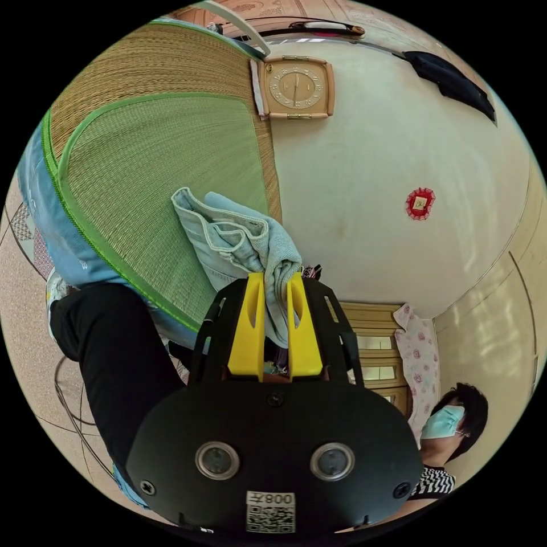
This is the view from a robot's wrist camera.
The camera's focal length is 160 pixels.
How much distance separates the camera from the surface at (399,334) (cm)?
175.7 cm

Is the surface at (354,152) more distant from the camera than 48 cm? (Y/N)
Y

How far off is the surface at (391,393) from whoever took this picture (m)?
1.400 m

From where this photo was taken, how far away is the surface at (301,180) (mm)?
1048 mm

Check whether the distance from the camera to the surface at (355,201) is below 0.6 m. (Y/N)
N

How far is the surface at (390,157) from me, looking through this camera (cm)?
72.4 cm

